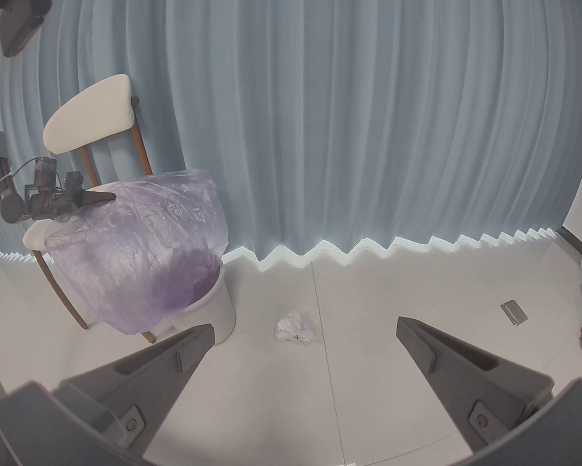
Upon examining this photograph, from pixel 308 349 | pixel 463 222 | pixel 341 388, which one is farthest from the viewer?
pixel 463 222

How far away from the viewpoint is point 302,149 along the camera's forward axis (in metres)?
0.581

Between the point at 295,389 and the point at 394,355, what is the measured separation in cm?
30.2

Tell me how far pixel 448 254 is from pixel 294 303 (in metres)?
0.766

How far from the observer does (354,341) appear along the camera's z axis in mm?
538

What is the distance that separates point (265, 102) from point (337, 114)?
0.231m

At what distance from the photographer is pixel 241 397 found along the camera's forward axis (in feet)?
1.410

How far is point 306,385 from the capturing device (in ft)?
1.480

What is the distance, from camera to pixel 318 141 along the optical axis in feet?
1.991

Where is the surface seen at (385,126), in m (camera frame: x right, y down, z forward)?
(0.302, -0.349, 0.553)

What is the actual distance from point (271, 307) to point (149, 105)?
0.797m

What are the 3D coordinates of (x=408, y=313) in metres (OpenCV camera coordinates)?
(0.403, 0.281, 0.589)

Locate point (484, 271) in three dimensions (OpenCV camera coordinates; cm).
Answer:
(88.5, 18.5, 65.7)

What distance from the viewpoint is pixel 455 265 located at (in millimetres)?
719

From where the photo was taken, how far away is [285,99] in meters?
0.523

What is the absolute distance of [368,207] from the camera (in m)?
0.745

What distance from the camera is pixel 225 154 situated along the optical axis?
0.657m

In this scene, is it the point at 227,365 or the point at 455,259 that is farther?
the point at 455,259

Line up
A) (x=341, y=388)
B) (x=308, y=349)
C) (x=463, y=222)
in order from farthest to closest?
(x=463, y=222)
(x=308, y=349)
(x=341, y=388)

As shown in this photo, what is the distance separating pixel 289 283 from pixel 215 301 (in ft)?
1.078

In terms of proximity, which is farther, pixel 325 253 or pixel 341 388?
pixel 325 253

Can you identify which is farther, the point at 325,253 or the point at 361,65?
the point at 325,253

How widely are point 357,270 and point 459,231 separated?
1.868 ft
